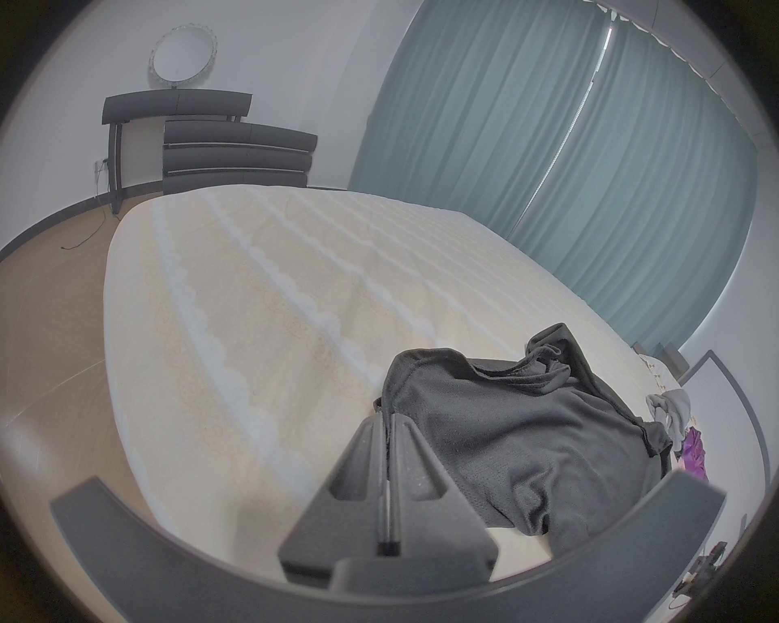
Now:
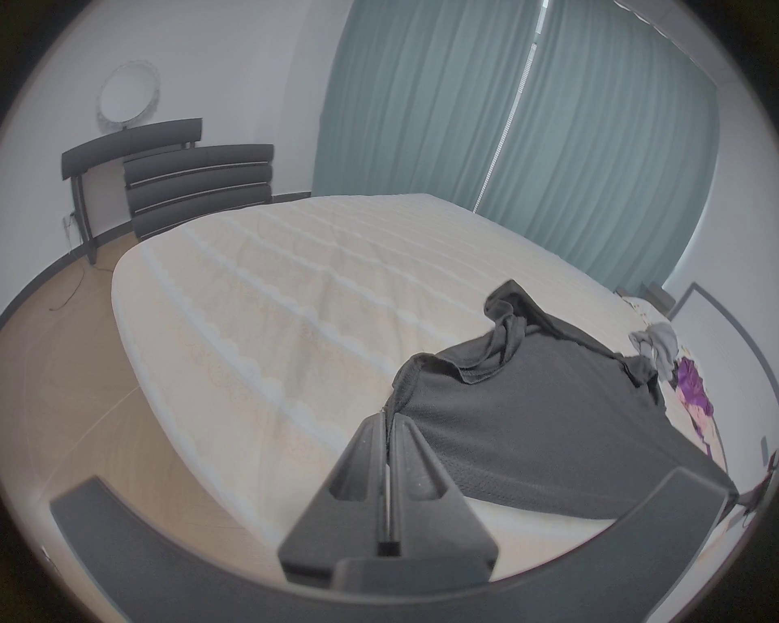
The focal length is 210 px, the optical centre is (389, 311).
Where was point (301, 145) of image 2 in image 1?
[345, 142]
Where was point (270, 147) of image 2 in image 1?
[314, 138]
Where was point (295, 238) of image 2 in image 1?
[326, 228]
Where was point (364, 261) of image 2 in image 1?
[401, 270]
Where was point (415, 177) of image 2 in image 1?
[453, 195]
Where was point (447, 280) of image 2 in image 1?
[489, 311]
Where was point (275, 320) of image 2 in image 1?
[283, 325]
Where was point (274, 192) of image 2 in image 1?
[309, 183]
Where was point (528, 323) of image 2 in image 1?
[571, 373]
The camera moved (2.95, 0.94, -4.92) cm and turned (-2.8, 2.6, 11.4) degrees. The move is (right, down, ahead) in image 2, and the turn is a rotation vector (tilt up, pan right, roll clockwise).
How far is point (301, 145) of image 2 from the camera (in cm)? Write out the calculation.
Same point in image 1: (345, 142)
Lens distortion: too large to triangulate
Depth ~ 154.7 cm
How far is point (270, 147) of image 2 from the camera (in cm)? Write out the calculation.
Same point in image 1: (314, 138)
Lens distortion: too large to triangulate
Depth ~ 133.2 cm
